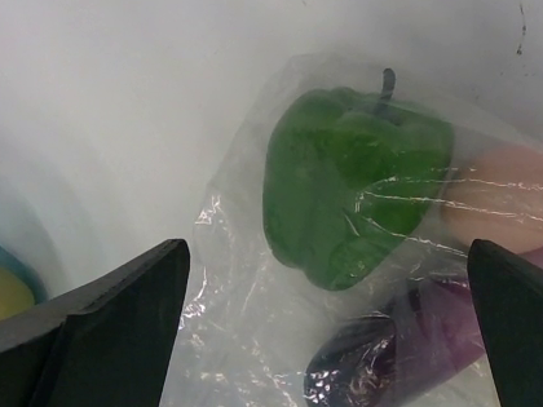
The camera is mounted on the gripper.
Given 130 millimetres, is point <111, 371> nearer the camera than that? Write 1 for yes and 0 for no.
1
Between point <288, 187> and point <370, 91>, what's the distance?
Around 81 millimetres
Report the point-to-point distance between point <48, 163> and point <396, 361>.
Around 270 millimetres
What's the length of the vector from point <111, 371> to point <164, 283>?
Around 32 millimetres
Guess how far point <288, 187> is from the lens.
Around 215 millimetres
Of the two, point <370, 91> and point <48, 163>, which is closest to the camera?
Point <370, 91>
Which would the camera see as farther away: point <164, 283> or point <26, 269>?
Point <26, 269>
